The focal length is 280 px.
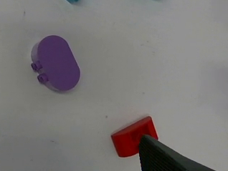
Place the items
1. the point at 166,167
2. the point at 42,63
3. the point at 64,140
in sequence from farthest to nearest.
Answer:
the point at 64,140 > the point at 42,63 > the point at 166,167

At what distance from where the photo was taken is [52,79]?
300 mm

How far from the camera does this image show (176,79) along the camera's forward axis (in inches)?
16.51

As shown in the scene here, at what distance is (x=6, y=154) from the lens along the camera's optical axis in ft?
0.993

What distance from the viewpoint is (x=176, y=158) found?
0.112 meters

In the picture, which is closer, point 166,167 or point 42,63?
point 166,167

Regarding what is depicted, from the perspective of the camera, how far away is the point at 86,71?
351 mm

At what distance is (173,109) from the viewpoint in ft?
1.371

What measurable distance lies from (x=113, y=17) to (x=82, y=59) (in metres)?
0.070

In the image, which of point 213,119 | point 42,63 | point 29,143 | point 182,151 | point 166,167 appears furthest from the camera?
point 213,119

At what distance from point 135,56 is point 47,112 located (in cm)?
14.1

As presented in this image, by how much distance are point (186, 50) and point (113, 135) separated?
0.167 metres

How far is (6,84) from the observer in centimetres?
30.3

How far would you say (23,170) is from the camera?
31.2 cm

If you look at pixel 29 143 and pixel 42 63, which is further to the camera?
pixel 29 143

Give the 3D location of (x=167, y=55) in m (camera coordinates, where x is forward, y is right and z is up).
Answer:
(0.411, 0.073, 0.041)

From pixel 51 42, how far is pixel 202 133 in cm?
27.5

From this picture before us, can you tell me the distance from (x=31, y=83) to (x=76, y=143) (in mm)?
93

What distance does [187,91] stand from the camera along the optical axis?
1.408 ft

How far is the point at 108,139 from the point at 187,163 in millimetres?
266

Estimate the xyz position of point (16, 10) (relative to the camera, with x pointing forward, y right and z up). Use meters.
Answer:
(0.309, -0.109, 0.085)

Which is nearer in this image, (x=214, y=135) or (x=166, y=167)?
(x=166, y=167)

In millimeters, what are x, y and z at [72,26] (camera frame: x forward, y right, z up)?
(342, -51, 72)
